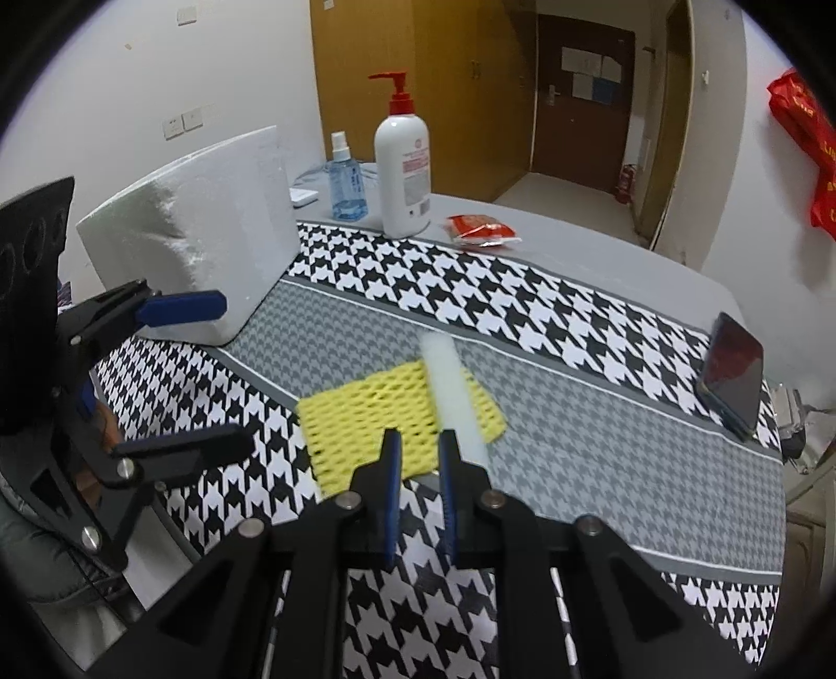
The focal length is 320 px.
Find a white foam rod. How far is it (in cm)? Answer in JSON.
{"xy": [450, 387], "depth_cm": 18.8}
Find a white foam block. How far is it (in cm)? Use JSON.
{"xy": [199, 220], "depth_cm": 18.4}
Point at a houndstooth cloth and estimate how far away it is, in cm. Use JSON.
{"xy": [523, 314], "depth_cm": 26.1}
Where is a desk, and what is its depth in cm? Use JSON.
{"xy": [580, 262], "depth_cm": 31.8}
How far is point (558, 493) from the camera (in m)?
0.157
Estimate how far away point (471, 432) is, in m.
0.169
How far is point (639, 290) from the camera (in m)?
0.285
